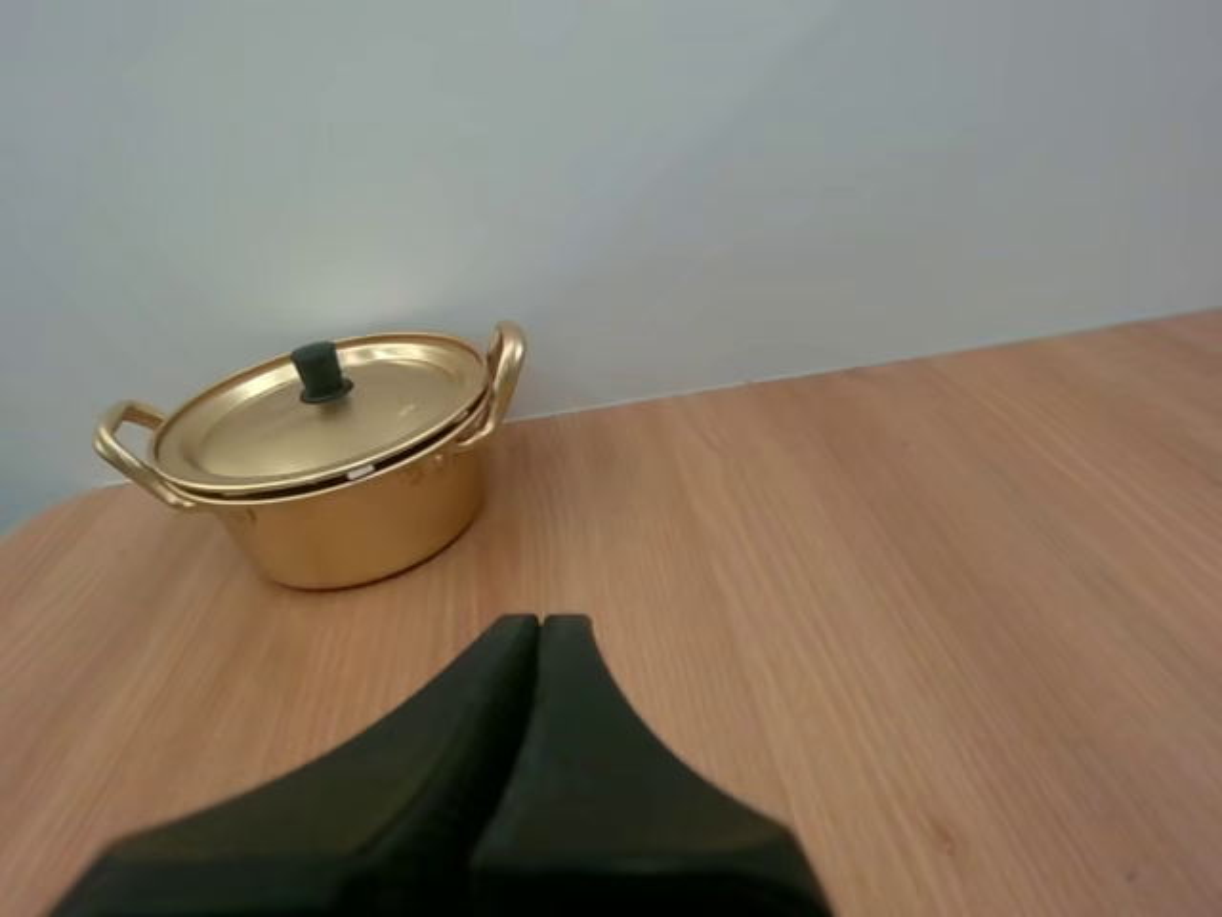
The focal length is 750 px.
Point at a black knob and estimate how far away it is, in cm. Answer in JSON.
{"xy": [325, 383], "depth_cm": 38.4}
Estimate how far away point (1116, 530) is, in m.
0.33
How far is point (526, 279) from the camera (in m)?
0.46
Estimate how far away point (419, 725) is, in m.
0.08
